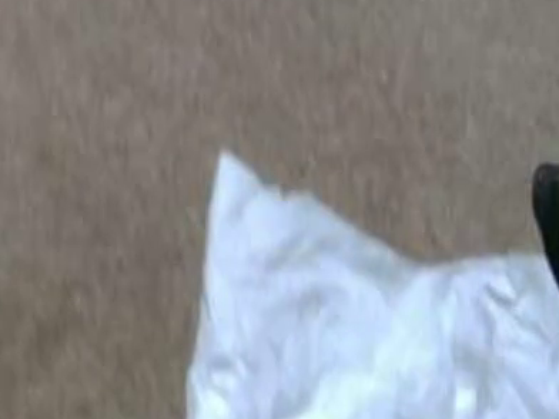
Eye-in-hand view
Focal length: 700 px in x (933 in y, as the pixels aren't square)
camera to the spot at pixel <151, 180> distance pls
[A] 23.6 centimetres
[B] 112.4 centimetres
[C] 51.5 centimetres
[A]
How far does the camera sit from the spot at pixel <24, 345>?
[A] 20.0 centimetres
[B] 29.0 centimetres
[A]
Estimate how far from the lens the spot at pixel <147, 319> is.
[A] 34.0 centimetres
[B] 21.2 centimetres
[B]
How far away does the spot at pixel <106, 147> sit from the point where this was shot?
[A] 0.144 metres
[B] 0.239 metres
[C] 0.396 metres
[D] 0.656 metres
[B]
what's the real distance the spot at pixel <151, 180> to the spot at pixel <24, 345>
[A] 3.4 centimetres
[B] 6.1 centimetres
[B]
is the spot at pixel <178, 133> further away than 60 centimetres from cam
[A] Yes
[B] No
[B]
